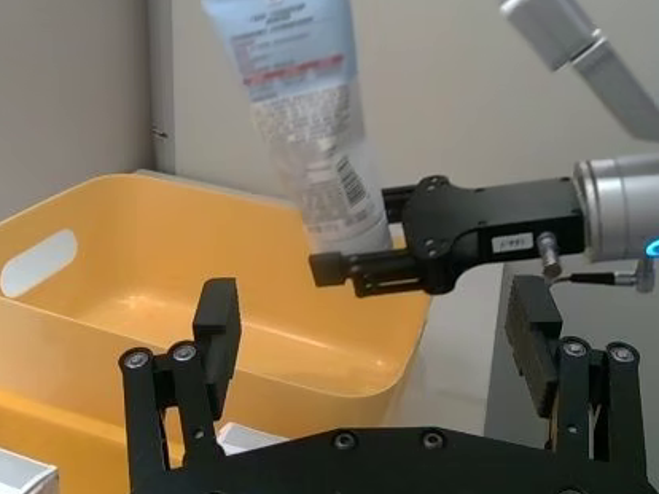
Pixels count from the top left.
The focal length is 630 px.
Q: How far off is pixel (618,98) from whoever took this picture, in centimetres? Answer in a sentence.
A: Pixel (618,98) lies at roughly 28.0 cm from the camera.
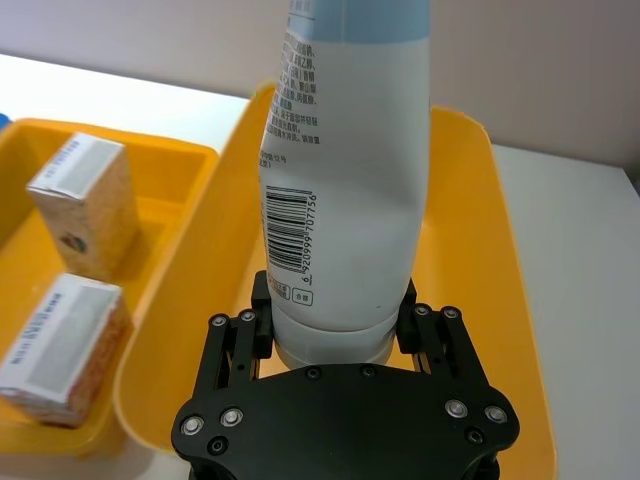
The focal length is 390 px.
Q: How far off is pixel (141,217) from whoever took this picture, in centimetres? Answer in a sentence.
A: Pixel (141,217) lies at roughly 35.4 cm from the camera.
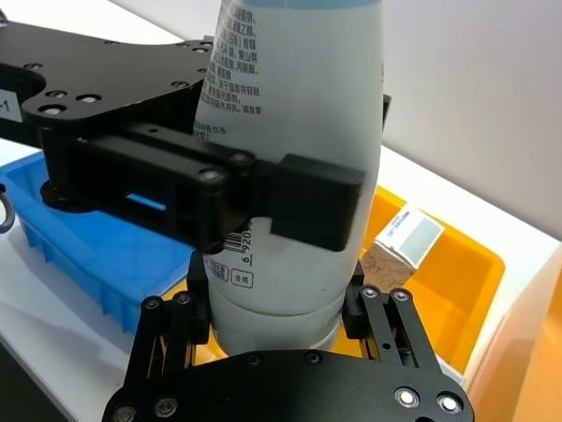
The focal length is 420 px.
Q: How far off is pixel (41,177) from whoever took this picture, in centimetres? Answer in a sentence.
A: Pixel (41,177) lies at roughly 34.7 cm from the camera.
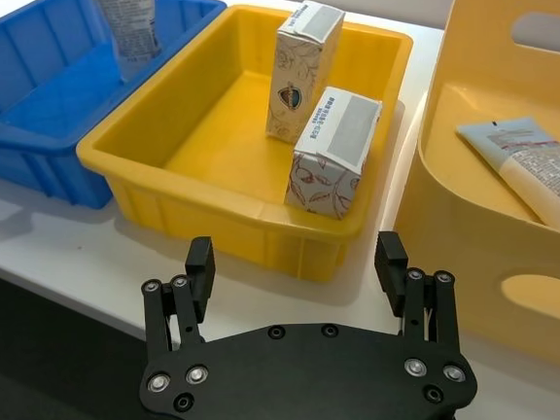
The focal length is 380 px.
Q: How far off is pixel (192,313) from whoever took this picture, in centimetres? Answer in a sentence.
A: Pixel (192,313) lies at roughly 14.4 cm from the camera.
